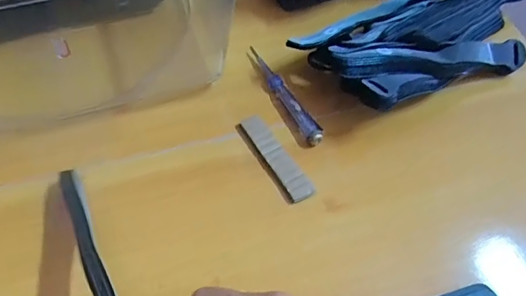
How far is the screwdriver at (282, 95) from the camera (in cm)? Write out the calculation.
Opposite edges: (250, 46), (319, 143)
Actual size across the view ≈ 10.6 cm
Apparent size = √((319 - 250)² + (143 - 46)²) = 119 px
Focal length ≈ 450 px
Distance from the camera = focal length · actual size / apparent size = 450 · 10.6 / 119 = 40.1 cm
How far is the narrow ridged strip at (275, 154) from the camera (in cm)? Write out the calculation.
Opposite edges: (246, 118), (304, 199)
Actual size across the view ≈ 8.0 cm
Apparent size = √((304 - 246)² + (199 - 118)²) = 100 px
Distance from the camera = focal length · actual size / apparent size = 450 · 8.0 / 100 = 36.0 cm
